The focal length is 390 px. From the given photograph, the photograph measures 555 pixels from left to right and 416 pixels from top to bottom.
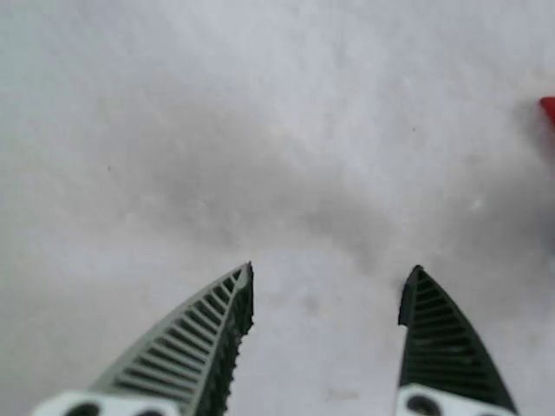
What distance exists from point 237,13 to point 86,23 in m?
0.047

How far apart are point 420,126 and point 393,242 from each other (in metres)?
0.039

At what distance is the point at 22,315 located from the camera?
0.144 meters

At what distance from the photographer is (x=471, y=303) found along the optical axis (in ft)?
0.446

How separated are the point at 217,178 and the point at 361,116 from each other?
0.051m

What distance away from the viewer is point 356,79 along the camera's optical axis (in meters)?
0.122

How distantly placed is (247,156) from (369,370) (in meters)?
0.089

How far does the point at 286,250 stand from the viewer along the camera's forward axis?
0.135m

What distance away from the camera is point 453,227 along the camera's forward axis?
0.130 meters

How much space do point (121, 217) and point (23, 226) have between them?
3.5 centimetres

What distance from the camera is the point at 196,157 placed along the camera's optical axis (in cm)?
12.9

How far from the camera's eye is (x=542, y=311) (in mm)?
135

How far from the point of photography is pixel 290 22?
119mm

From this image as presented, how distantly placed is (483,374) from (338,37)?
9.8 centimetres

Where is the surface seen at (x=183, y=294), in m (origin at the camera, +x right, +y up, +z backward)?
(-0.033, -0.031, -0.140)

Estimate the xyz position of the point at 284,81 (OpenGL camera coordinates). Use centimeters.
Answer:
(0.2, 4.0, -12.3)

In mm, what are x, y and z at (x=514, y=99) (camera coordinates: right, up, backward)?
(73, 33, -121)

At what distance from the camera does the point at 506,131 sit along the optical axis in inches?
4.85
